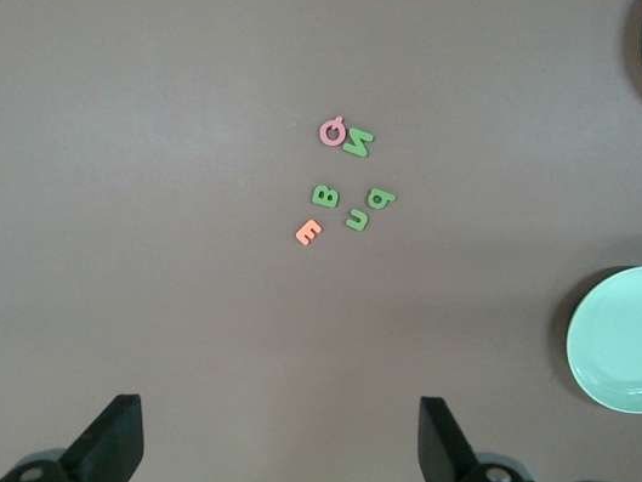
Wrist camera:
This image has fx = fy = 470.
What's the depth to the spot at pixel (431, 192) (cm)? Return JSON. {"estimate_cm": 61.9}
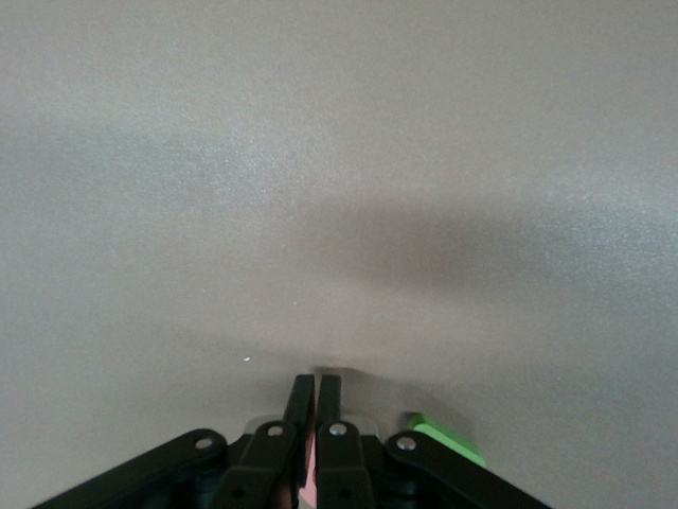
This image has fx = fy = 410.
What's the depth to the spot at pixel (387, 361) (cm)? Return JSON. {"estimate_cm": 16.4}
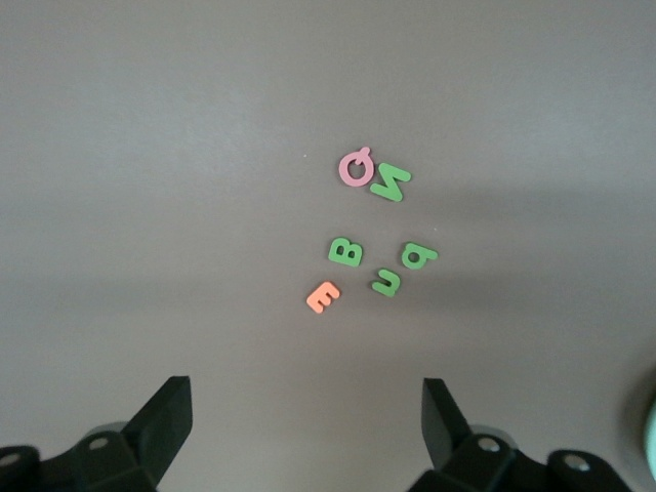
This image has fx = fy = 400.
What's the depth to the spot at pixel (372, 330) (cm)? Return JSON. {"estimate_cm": 41.8}
